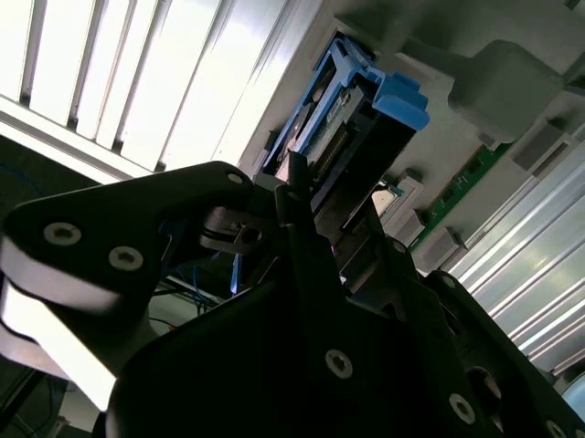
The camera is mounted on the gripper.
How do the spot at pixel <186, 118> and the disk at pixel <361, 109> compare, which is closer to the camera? the disk at pixel <361, 109>
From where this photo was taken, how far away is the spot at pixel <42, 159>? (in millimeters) 1243 mm
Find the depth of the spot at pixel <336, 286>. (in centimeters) 8.5 cm
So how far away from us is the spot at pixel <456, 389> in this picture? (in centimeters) 7.2 cm
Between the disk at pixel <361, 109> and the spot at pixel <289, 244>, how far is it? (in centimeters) 6.6 cm
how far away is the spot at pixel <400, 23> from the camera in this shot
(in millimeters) 240 mm
